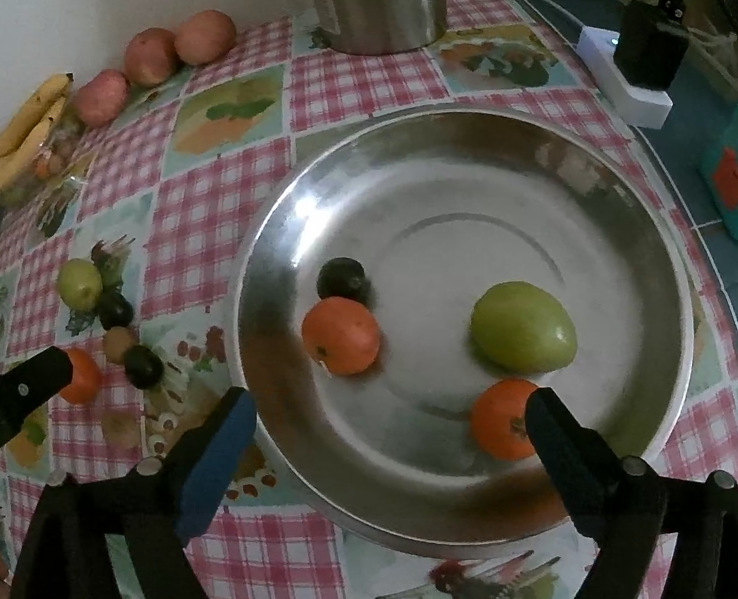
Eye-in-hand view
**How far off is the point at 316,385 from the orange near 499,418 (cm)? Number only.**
9.0

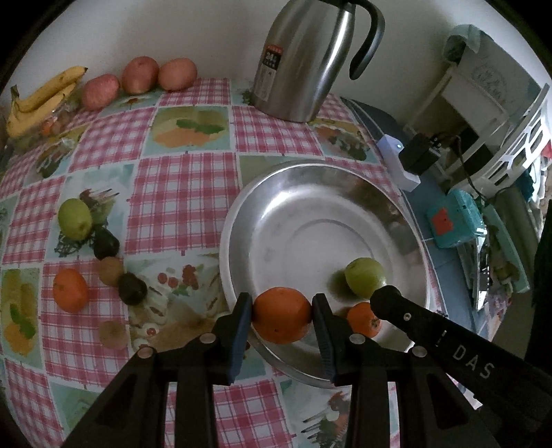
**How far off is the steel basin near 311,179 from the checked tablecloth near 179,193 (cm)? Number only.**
14.3

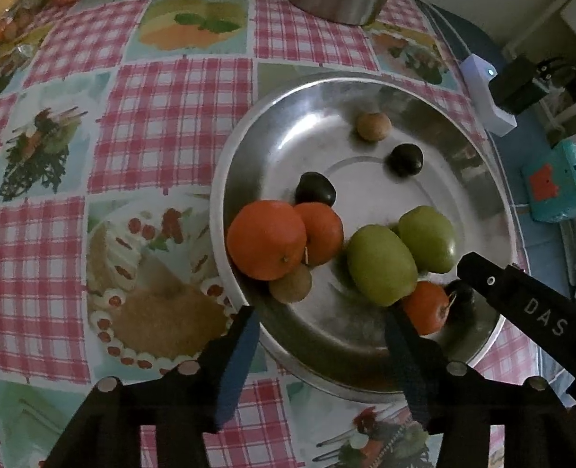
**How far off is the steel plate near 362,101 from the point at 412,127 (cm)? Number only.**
5.1

